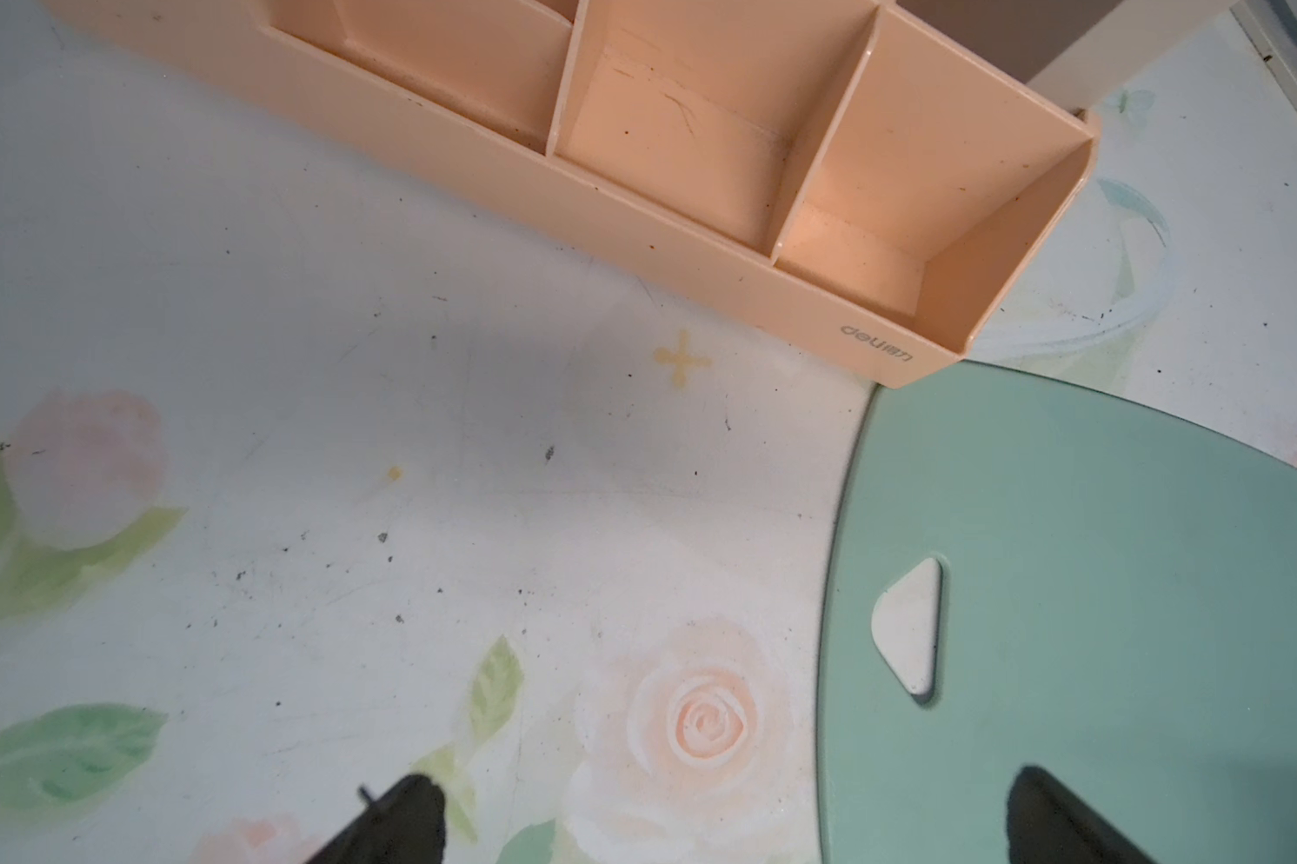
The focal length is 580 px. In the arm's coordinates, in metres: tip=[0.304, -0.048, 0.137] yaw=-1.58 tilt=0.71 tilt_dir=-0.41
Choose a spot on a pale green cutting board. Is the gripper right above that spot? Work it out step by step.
Pale green cutting board: at (1138, 551)
Spot straight below the gripper: (616, 642)
Offset right in the picture ≈ 0.264 m
Offset up in the picture ≈ 0.030 m
Picture right, in the arm's axes = (cos(yaw), sin(yaw)) = (cos(-1.58), sin(-1.58)) = (-0.009, -1.000)
Picture up, in the arm's axes = (-sin(yaw), cos(yaw)) = (1.000, -0.009)
Move = offset right × picture right + offset up × picture up = 0.264 × (-0.009, -1.000) + 0.030 × (1.000, -0.009) = (0.028, -0.264) m
Goal = tip + move = (0.304, -0.048) + (0.028, -0.264) = (0.332, -0.312) m
Length of the move = √(0.028² + (-0.264)²) = 0.265 m
Lined up (within 0.02 m)? 0.265 ≥ 0.02, so no
